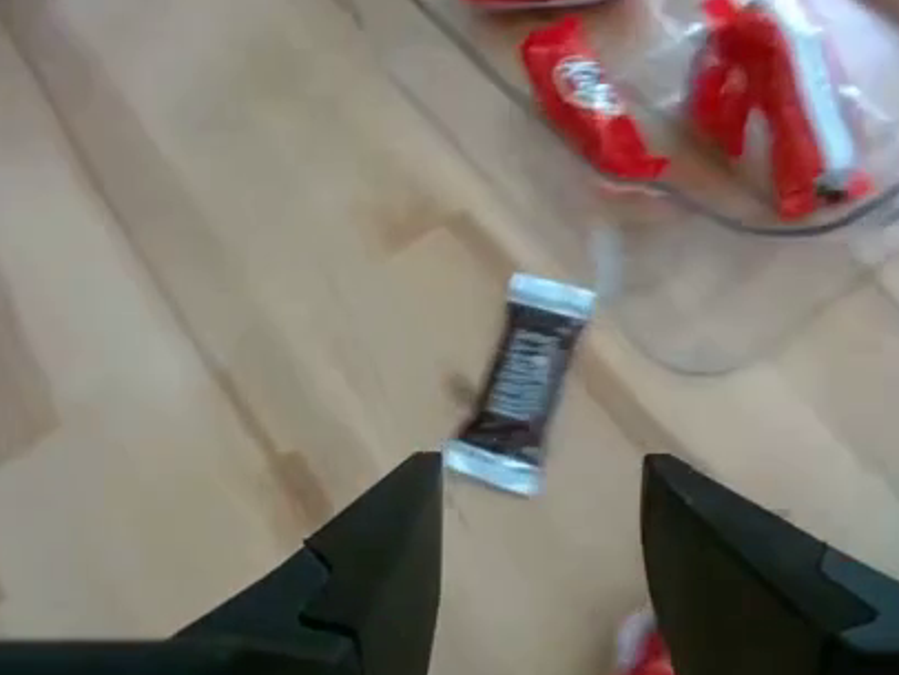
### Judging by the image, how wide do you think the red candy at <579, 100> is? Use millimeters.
27 millimeters, roughly.

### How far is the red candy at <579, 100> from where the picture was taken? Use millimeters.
Approximately 284 millimeters.

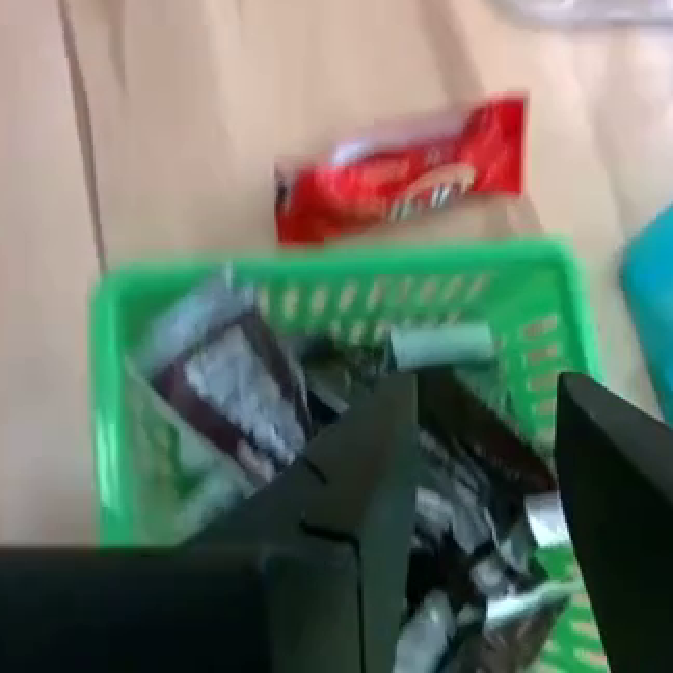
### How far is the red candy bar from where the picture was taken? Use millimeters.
Approximately 210 millimeters.

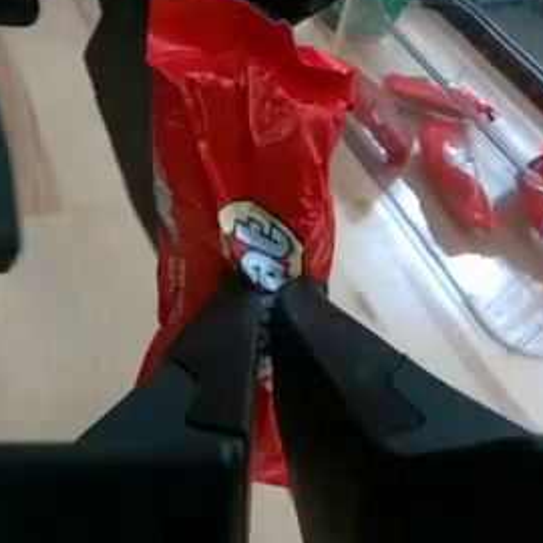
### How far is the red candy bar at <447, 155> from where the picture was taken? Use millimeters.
Approximately 408 millimeters.

